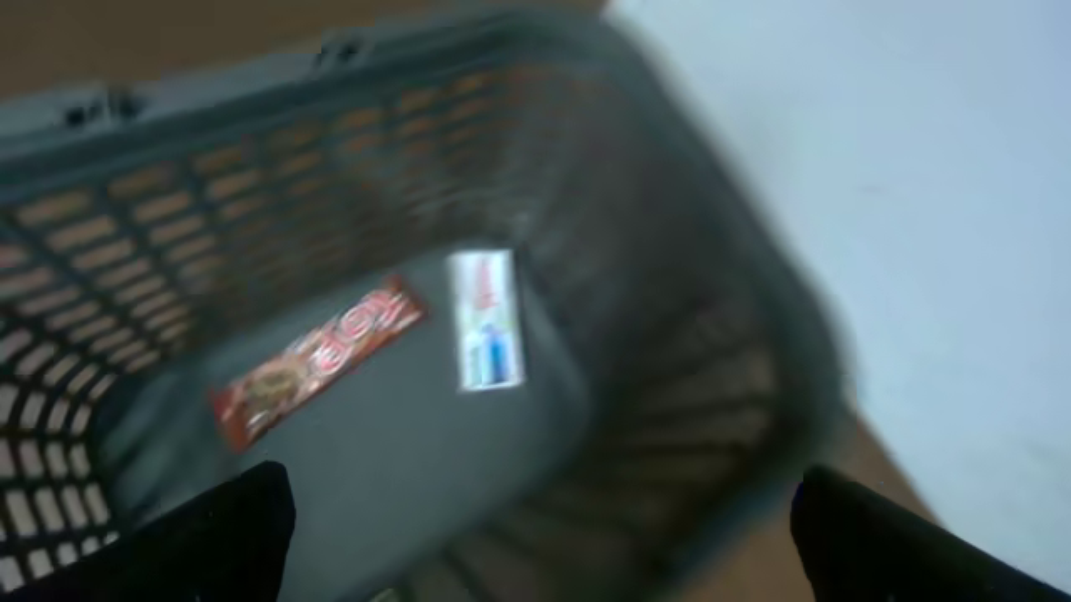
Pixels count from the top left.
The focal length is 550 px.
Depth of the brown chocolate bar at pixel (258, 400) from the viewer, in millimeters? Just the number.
415
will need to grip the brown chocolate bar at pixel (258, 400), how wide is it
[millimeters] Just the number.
43
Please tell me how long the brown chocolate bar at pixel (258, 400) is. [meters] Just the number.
0.18
